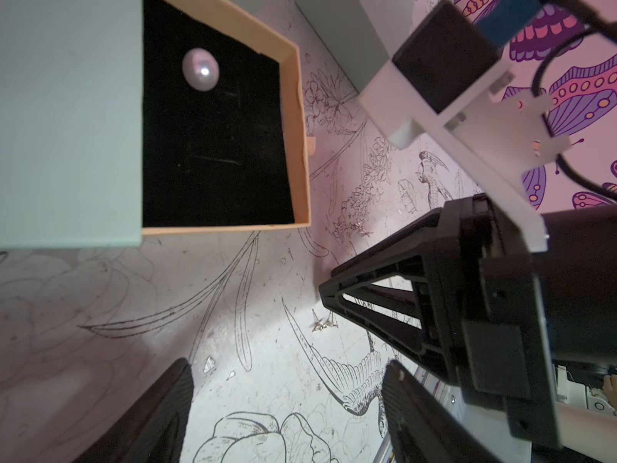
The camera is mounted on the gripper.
In camera coordinates, the spot at (344, 312) has a depth of 17.5 cm.
Taking depth into account, the spot at (32, 95) and the spot at (344, 312) are 16.9 cm apart.
From the look of it, the spot at (182, 284) is 11.4 cm from the camera.
The spot at (98, 195) appears at a camera distance of 6.5 cm.
Looking through the camera, the spot at (241, 124) is about 11.8 cm away.
The z-distance from the camera to the spot at (32, 95) is 5.7 cm.
The camera is separated from the spot at (94, 379) by 9.0 cm.
As the crow flies, the spot at (169, 228) to the spot at (94, 379) is 6.2 cm.
